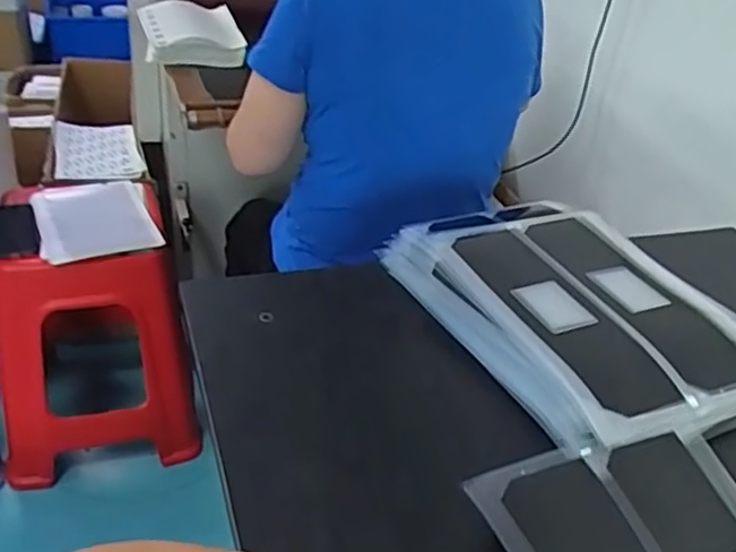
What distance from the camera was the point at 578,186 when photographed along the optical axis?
5.600 ft

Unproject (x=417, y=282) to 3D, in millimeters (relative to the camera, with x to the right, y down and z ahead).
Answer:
(49, 6, 729)

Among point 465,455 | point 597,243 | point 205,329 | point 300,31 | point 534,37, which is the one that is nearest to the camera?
point 465,455

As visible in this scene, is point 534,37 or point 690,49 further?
point 690,49

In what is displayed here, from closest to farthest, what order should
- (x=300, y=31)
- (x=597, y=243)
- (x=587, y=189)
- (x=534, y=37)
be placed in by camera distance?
(x=597, y=243) → (x=300, y=31) → (x=534, y=37) → (x=587, y=189)

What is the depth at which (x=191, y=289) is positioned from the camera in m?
0.696

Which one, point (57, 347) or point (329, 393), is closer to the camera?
point (329, 393)

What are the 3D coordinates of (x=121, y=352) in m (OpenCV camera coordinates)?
(-0.527, 0.163, 1.585)

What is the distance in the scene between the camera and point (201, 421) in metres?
1.424

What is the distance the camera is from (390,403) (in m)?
0.597

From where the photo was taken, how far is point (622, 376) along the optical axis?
649mm

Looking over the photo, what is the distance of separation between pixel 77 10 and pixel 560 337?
241.6 centimetres

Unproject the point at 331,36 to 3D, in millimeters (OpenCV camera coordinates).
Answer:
(-45, -295, 910)

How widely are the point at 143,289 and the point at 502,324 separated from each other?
764 millimetres

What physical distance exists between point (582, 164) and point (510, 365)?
3.774 ft

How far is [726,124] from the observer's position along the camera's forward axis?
4.774 feet

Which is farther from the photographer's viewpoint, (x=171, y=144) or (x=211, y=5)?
(x=171, y=144)

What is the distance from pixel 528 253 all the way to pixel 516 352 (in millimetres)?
132

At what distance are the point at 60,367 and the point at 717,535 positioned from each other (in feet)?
4.522

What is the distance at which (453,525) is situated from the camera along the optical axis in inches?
20.31

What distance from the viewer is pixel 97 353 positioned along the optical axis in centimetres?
158.2

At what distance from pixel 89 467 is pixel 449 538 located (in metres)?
1.089

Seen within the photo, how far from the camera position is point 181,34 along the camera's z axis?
132.6 cm
